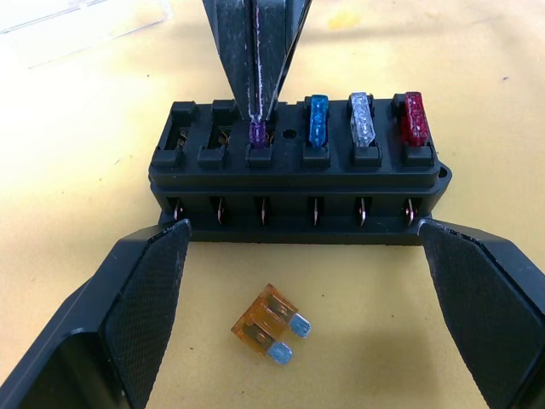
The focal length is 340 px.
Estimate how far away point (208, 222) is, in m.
0.118
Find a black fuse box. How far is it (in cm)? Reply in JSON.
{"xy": [298, 183], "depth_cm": 10.3}
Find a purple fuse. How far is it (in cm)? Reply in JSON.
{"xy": [256, 131], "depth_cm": 10.2}
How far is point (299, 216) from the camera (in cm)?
11.5
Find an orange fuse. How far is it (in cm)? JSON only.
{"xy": [270, 324], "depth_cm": 10.3}
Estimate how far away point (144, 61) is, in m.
0.193
